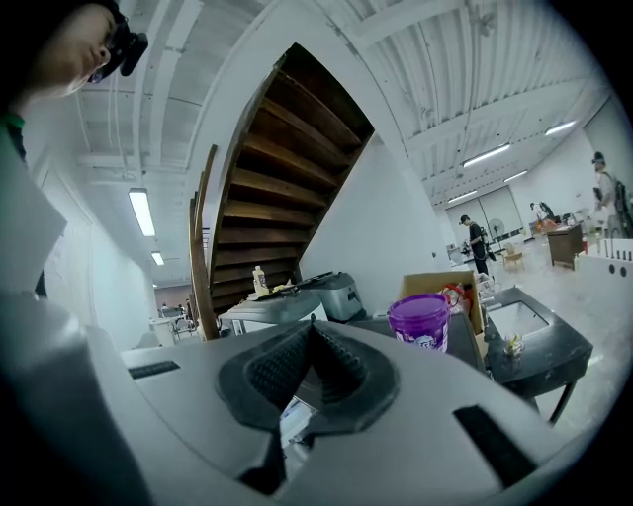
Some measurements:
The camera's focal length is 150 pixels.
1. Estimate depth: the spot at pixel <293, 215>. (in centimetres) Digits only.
167.5
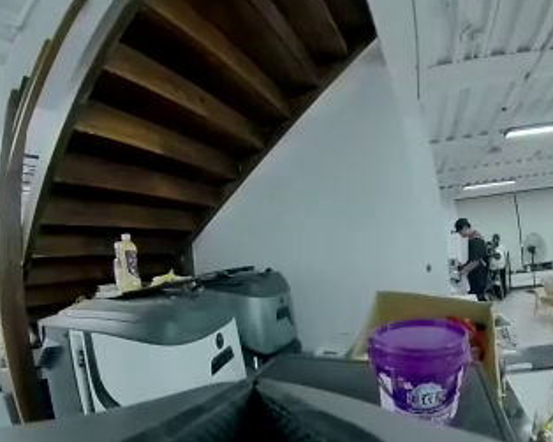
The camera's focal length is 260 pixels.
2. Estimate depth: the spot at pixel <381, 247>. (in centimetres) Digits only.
155.0
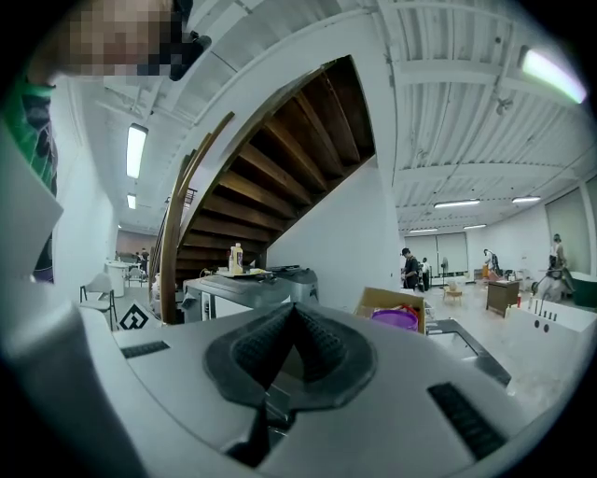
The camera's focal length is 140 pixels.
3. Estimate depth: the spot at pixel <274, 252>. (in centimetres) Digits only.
209.9
